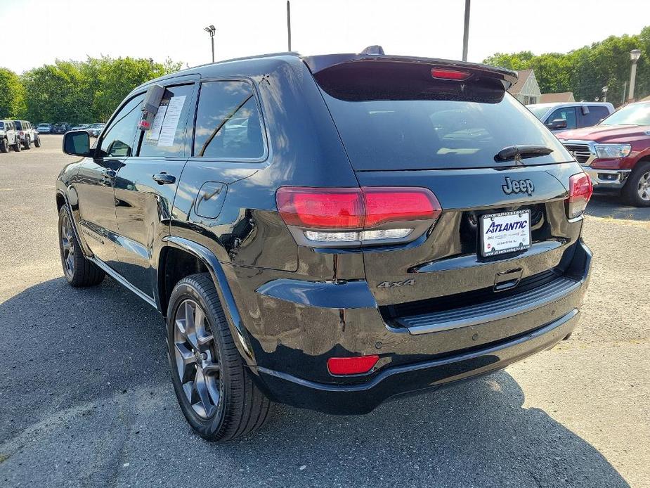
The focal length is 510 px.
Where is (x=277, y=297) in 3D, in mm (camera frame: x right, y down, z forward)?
(-188, 208, 1991)

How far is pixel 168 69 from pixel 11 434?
6901 centimetres

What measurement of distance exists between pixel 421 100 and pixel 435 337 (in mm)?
1107

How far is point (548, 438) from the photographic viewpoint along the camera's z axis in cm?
258

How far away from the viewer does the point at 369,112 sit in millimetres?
2176

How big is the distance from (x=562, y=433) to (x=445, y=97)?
182 cm

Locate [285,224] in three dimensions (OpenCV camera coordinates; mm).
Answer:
(-152, -75, 1964)

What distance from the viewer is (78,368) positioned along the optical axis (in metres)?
3.42

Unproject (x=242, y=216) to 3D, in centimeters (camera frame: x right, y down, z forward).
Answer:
(-35, -12, 215)

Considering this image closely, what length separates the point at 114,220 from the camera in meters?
3.67

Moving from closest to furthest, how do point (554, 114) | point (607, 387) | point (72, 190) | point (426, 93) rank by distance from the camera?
point (426, 93) → point (607, 387) → point (72, 190) → point (554, 114)

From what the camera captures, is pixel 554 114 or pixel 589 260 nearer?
pixel 589 260

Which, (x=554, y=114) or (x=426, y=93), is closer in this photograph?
(x=426, y=93)

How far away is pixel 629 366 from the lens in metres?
3.31

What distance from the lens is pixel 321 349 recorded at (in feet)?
6.32

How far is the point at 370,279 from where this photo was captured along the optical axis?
1.89 metres

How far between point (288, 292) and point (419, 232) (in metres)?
0.55

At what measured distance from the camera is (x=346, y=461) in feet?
7.97

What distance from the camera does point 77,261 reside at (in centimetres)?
489

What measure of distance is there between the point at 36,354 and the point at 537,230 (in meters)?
3.41

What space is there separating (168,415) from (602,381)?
2.61 metres

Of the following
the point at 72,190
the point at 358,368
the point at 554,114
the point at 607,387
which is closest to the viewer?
the point at 358,368

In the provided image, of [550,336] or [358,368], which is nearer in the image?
[358,368]
